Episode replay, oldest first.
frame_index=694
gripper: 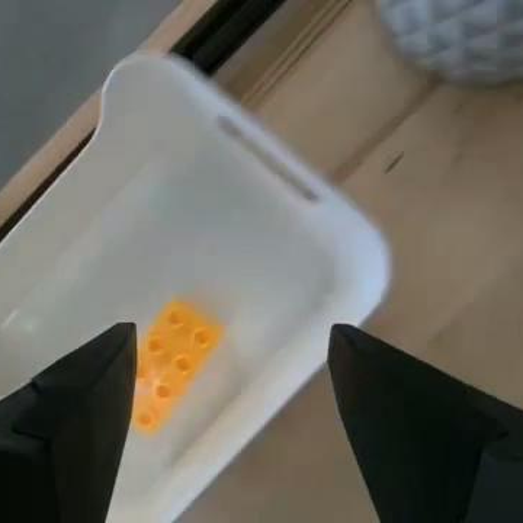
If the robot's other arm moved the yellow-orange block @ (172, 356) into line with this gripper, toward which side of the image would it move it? Right
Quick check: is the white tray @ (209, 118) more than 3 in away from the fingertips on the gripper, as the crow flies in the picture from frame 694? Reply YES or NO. YES
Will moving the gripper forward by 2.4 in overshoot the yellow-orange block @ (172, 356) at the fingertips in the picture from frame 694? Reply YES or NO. NO
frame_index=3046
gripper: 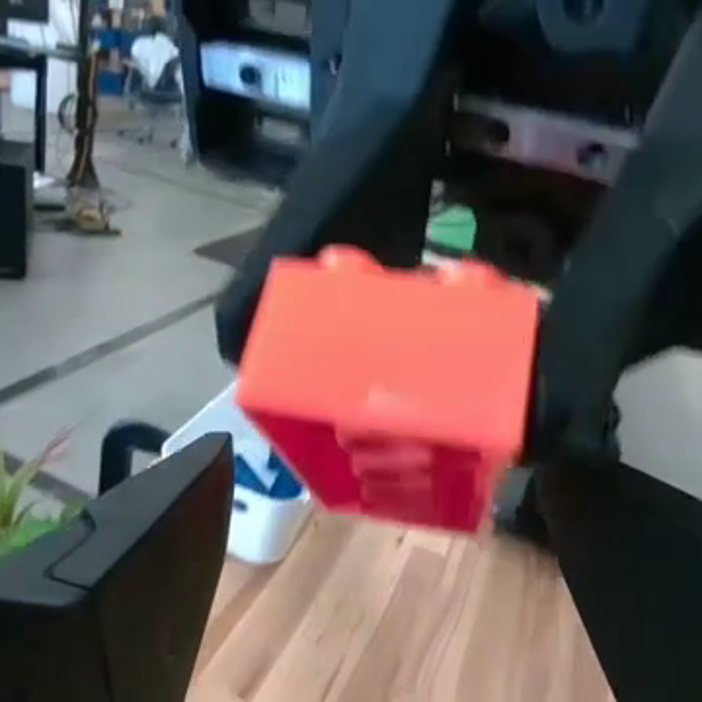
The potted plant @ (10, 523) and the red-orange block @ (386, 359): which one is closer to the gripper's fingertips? The red-orange block
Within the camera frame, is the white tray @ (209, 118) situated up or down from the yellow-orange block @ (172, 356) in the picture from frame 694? Up
